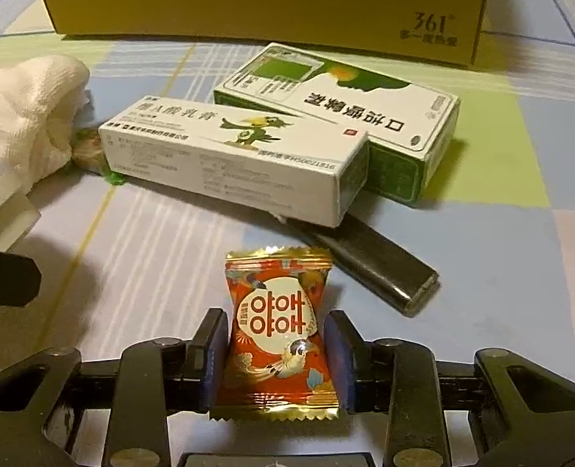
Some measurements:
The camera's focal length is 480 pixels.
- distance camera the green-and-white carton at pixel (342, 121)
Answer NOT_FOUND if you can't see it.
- Approx. 212 millimeters.
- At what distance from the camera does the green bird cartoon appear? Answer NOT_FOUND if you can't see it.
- Approx. 200 millimeters.
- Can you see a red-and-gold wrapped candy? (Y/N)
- Y.
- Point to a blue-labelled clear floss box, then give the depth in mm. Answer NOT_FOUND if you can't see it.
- NOT_FOUND
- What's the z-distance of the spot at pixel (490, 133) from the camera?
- Approx. 250 millimeters.
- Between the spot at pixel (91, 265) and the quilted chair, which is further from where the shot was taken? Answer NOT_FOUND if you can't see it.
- NOT_FOUND
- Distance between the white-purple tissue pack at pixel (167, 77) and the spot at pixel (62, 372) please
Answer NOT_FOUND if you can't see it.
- NOT_FOUND
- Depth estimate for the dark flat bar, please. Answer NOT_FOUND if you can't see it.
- Approx. 190 millimeters.
